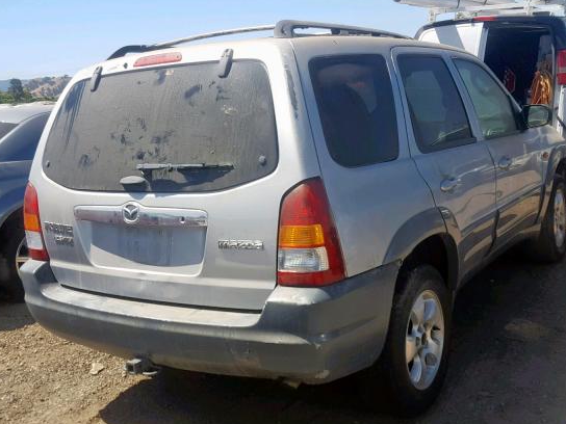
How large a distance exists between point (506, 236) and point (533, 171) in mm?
709

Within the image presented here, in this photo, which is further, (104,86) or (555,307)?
(555,307)

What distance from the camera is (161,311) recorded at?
2.96 metres

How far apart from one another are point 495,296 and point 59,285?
3271mm

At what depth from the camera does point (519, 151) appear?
4.76 meters

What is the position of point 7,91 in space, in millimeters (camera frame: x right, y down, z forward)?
(-6328, -2764, 15451)

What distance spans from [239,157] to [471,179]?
5.53ft

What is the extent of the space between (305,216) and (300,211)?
3 cm

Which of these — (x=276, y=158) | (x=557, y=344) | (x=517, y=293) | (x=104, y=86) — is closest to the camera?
(x=276, y=158)

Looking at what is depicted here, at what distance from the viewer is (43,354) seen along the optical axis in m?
4.40

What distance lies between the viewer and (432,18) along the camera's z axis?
10.5m

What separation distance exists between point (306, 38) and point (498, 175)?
6.16 feet

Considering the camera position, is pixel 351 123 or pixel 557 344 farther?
pixel 557 344

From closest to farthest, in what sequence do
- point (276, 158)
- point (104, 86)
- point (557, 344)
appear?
1. point (276, 158)
2. point (104, 86)
3. point (557, 344)

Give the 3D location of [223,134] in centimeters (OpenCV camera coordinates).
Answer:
(-26, -33, 287)

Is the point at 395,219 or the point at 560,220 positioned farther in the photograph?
the point at 560,220

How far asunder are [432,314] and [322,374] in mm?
955

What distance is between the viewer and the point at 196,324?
9.30 feet

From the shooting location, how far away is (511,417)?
3.36m

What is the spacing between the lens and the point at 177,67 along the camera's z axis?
311 centimetres

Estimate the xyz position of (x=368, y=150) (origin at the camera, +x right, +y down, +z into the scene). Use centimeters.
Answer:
(39, -28, 307)

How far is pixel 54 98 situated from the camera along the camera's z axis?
923 centimetres

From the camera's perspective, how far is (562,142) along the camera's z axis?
5.71 m
